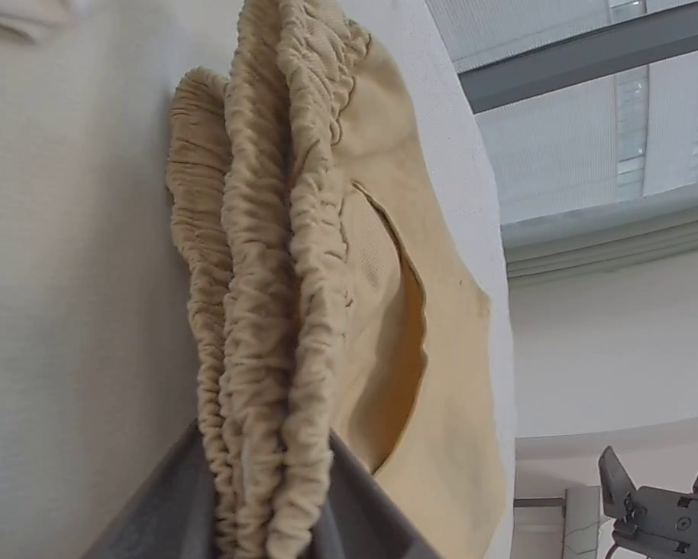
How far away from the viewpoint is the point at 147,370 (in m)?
0.09

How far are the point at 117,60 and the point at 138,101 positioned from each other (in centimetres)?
1.3

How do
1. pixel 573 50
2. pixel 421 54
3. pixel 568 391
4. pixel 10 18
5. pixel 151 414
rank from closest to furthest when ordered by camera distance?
pixel 10 18 → pixel 151 414 → pixel 421 54 → pixel 573 50 → pixel 568 391

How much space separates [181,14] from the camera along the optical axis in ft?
0.34

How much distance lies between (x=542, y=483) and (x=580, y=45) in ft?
7.06

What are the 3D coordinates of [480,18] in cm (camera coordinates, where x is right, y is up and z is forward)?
(46.8, 81.0, 111.3)

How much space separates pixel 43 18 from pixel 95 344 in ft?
0.25

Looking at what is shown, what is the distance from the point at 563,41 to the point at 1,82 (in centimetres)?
155.6

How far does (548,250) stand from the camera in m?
1.80

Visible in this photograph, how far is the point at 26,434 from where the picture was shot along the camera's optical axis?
0.198ft

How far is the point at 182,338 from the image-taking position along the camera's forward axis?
10.1 cm

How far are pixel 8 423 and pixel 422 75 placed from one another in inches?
21.49

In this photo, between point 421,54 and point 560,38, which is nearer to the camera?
point 421,54

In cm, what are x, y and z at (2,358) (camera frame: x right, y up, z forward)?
(-6.5, -1.8, 5.8)

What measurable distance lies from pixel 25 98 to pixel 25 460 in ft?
0.26

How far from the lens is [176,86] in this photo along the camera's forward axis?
102 millimetres

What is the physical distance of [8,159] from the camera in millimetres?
59

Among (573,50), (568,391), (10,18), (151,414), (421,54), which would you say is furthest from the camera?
(568,391)

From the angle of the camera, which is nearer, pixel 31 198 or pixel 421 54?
pixel 31 198

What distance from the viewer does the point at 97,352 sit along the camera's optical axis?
0.08m

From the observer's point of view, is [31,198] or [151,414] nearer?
[31,198]

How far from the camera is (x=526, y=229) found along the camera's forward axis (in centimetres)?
168.8

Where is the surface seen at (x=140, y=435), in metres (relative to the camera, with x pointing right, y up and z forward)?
(-0.048, -0.040, 0.086)
